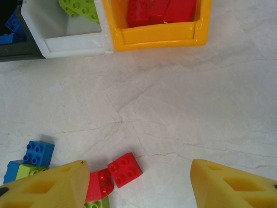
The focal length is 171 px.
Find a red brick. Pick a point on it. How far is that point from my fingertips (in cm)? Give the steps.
Where the fingertips would meet: pixel (139, 168), depth ≈ 9.3 cm
Red brick: pixel (125, 169), depth ≈ 20.9 cm
Forward = object depth - fingertip depth = 20.9 - 9.3 = 11.6 cm
Right of the fingertips ≈ -1.5 cm
Down from the fingertips ≈ 4.5 cm
Total distance = √(forward² + right² + down²) = √(11.6² + (-1.5)² + 4.5²) = 12.5 cm
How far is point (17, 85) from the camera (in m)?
0.31
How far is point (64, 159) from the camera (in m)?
0.26
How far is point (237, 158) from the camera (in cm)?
19.7
